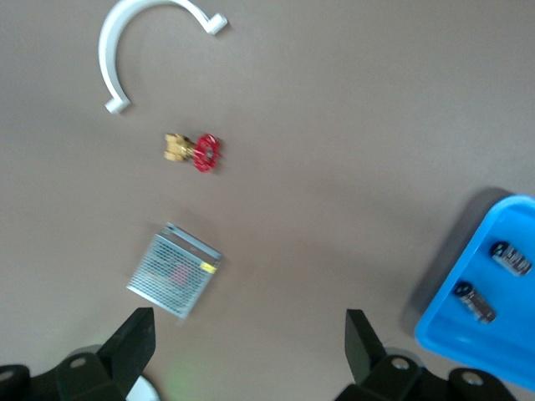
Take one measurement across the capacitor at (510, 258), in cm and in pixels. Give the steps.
Actual span ≈ 2.8 cm
Opposite edges: (504, 266), (517, 251)
Span in the image = √((517 - 504)² + (266 - 251)²) = 20 px
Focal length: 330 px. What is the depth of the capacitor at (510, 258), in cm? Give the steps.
Distance from the camera = focal length × actual span / span in the image = 330 × 2.8 / 20 = 46.2 cm
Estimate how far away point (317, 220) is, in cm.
48.3
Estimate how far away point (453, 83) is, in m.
0.417
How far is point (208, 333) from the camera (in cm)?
55.7
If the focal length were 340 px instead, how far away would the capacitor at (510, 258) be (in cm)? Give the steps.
Distance from the camera = focal length × actual span / span in the image = 340 × 2.8 / 20 = 47.6 cm
